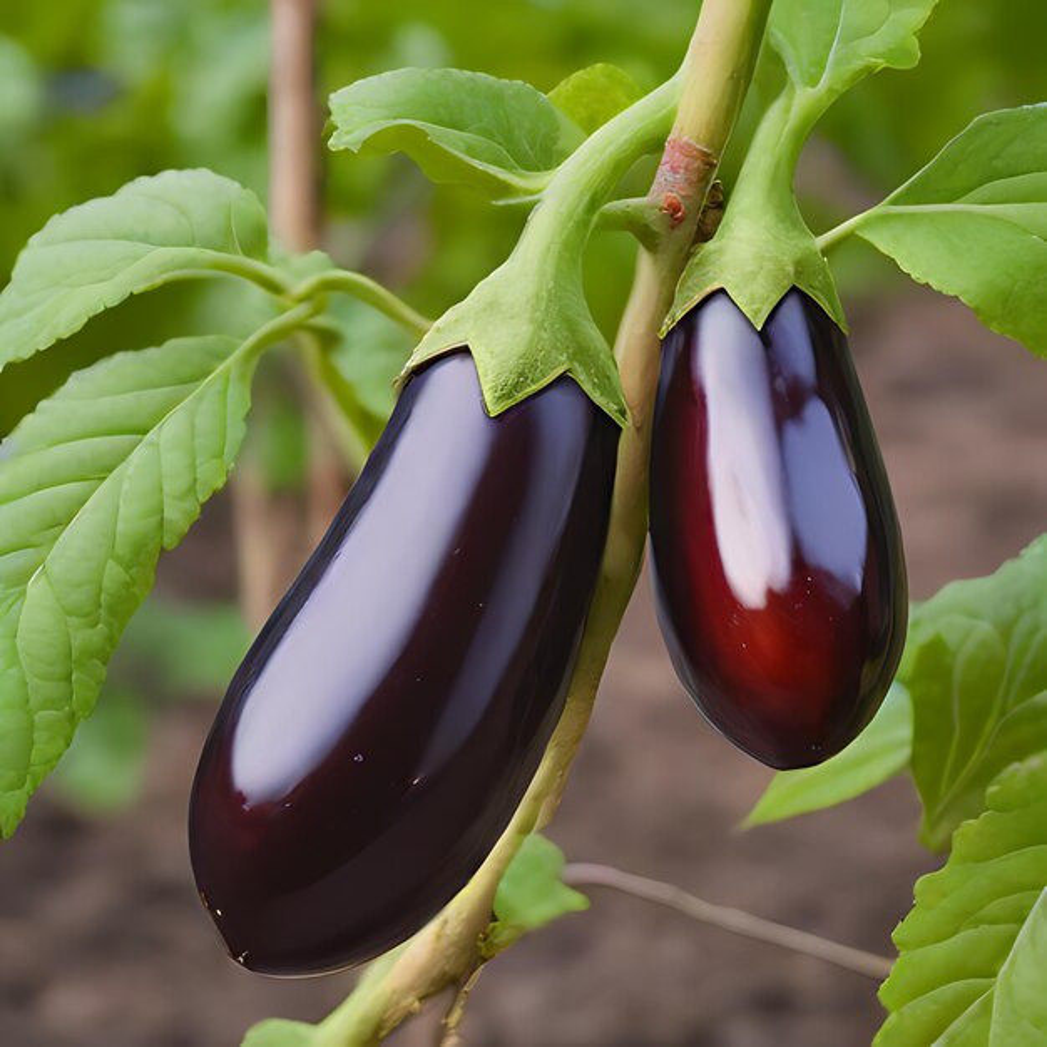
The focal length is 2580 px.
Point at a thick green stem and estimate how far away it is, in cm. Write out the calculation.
Pixel: (596, 176)
Opposite edges: (526, 251), (679, 76)
Size in the image = √((679 - 526)² + (251 - 76)²) = 232 px
Actual size ≈ 5.6 cm
Depth = focal length × actual size / size in the image = 2580 × 5.6 / 232 = 62.3 cm
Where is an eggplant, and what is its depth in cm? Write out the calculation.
Pixel: (405, 678)
Opposite edges: (260, 969), (556, 382)
Size in the image = √((556 - 260)² + (969 - 382)²) = 657 px
Actual size ≈ 14.7 cm
Depth = focal length × actual size / size in the image = 2580 × 14.7 / 657 = 57.7 cm
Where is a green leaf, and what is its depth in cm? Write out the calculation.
Pixel: (455, 126)
Opposite edges: (331, 102), (572, 146)
Size in the image = √((572 - 331)² + (146 - 102)²) = 245 px
Actual size ≈ 6.2 cm
Depth = focal length × actual size / size in the image = 2580 × 6.2 / 245 = 65.3 cm
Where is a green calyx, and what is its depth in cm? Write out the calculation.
Pixel: (549, 280)
Opposite edges: (489, 410), (669, 82)
Size in the image = √((669 - 489)² + (410 - 82)²) = 374 px
Actual size ≈ 8.8 cm
Depth = focal length × actual size / size in the image = 2580 × 8.8 / 374 = 60.7 cm
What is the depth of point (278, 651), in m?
0.580
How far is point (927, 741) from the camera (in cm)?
82.8
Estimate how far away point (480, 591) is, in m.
0.575
